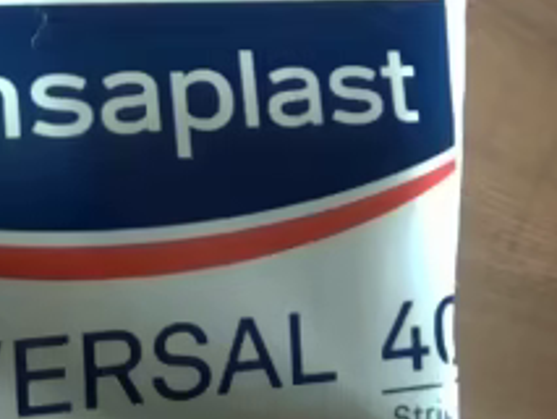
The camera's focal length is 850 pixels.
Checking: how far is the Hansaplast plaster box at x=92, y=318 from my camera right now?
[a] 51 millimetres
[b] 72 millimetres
b

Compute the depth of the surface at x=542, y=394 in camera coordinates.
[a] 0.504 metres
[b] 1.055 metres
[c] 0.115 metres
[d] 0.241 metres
a

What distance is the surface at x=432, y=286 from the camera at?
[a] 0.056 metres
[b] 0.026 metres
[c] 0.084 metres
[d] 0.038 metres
c

